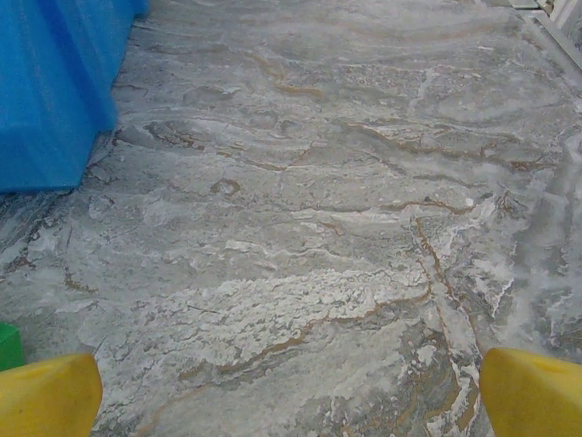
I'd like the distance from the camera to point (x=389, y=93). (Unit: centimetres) 25.2 cm
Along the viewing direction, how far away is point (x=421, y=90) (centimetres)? 25.5 cm
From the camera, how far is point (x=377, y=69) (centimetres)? 26.8 cm
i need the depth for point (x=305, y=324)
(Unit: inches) 6.2 in
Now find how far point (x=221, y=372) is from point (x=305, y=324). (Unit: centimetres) 3.7 cm
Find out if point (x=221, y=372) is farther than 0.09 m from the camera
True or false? True
